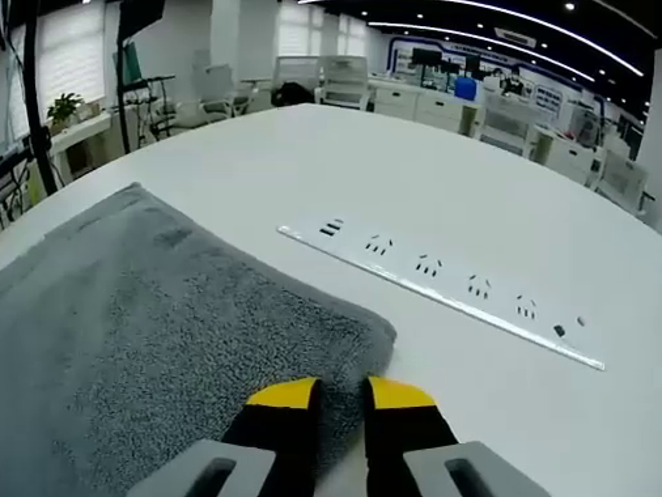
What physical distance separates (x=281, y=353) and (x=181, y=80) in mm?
4945

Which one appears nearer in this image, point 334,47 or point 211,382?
point 211,382

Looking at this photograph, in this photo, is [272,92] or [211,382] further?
[272,92]

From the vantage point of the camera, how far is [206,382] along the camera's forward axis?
11.2 centimetres

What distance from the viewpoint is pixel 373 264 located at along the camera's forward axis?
0.20 m

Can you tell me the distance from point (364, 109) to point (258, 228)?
248.0 centimetres

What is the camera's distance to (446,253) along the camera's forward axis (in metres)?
0.22

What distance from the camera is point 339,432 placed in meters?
0.10

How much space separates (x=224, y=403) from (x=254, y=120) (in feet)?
2.05

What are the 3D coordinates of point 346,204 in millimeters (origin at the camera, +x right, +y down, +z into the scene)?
(15, -43, 271)

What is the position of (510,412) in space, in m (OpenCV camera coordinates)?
(0.098, 0.088, 0.107)

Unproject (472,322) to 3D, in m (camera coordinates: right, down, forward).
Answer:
(0.092, 0.048, 0.159)

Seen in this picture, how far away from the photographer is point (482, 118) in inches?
73.51

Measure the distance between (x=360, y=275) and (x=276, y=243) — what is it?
2.78 inches

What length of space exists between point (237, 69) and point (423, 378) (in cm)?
423.0

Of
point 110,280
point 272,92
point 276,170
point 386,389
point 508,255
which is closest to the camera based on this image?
point 386,389

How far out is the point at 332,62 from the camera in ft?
7.28

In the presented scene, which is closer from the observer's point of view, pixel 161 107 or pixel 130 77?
pixel 130 77

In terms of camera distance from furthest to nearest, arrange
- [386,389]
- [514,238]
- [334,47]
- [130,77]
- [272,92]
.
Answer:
[334,47] > [272,92] > [130,77] > [514,238] > [386,389]

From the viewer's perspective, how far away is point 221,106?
8.441 feet

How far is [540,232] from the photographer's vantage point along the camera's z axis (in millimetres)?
263

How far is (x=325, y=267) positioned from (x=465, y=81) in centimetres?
321.6

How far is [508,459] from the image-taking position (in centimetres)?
8.6
